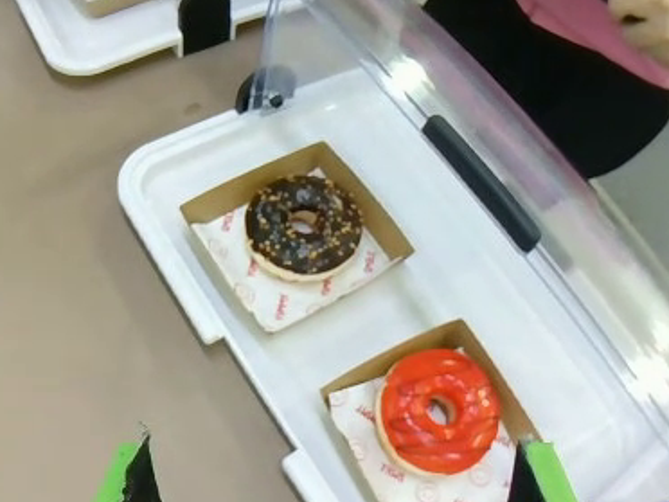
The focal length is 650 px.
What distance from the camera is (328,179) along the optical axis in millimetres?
549

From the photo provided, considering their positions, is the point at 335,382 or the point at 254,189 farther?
the point at 254,189

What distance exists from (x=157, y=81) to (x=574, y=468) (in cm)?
50.9

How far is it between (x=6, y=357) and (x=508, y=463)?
0.388 metres

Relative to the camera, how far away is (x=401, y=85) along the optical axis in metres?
0.391

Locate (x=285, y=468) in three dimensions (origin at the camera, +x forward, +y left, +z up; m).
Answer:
(0.422, 0.033, -0.147)

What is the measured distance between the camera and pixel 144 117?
0.573m

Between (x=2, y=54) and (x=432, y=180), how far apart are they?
0.449 m

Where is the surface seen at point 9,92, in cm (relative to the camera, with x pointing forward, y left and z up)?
(56.3, 31.2, 15.5)

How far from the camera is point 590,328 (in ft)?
1.105

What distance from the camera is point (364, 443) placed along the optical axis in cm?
44.7

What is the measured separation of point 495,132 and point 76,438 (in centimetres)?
35.1

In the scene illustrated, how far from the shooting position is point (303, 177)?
1.750 feet

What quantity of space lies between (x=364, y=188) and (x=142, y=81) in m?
0.245

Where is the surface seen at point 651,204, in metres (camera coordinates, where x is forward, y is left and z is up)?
(1.898, -1.006, 0.155)

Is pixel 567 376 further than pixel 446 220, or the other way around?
pixel 446 220

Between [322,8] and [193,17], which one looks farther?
[193,17]

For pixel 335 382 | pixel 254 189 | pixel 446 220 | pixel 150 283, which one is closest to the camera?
pixel 335 382

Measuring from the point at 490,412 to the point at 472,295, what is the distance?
4.63 inches

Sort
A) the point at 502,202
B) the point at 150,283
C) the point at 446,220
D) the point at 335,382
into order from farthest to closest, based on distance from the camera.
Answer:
the point at 446,220
the point at 150,283
the point at 335,382
the point at 502,202

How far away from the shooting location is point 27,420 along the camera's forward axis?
42.4 cm

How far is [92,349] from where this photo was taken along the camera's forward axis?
1.509ft

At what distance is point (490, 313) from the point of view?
53.3 centimetres
